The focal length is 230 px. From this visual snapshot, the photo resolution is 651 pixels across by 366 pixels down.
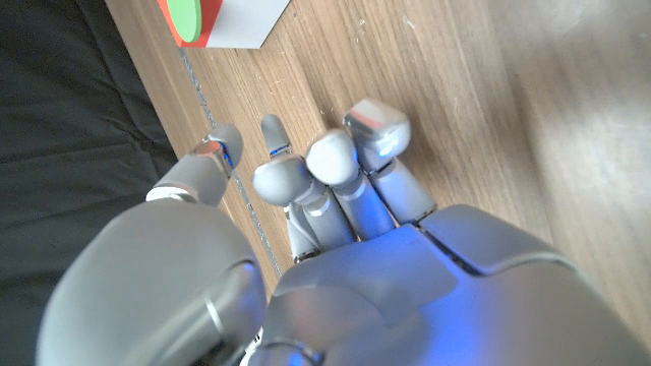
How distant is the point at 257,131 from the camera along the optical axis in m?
0.296

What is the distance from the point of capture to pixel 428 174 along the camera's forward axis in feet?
0.563

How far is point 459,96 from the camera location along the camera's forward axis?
0.475 feet

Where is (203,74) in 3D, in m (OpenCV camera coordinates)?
(-0.175, -0.158, 0.340)

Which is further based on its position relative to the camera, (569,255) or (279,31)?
(279,31)

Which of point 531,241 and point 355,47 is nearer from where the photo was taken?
point 531,241

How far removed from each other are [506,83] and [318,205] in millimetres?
128

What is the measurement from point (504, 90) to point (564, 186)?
59 millimetres

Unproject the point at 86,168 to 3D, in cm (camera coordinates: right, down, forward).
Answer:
(-48.4, -3.9, 46.9)

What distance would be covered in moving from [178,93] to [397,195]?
468 mm

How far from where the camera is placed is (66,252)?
43.8cm

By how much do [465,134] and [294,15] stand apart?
0.563ft

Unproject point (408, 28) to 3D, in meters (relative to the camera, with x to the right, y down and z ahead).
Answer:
(0.059, -0.098, 0.151)

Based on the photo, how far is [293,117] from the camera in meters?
0.244

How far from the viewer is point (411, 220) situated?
0.294 ft

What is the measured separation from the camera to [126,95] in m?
0.524

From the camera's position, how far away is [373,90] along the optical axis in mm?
179

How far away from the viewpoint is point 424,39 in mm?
147

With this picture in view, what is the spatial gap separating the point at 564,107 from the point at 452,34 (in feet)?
0.228

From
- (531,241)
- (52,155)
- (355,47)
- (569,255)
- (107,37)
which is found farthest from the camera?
(107,37)

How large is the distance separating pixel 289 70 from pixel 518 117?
0.620 ft

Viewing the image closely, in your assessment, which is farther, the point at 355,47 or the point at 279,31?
the point at 279,31

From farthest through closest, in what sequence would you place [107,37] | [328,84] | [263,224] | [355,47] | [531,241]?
[107,37], [263,224], [328,84], [355,47], [531,241]
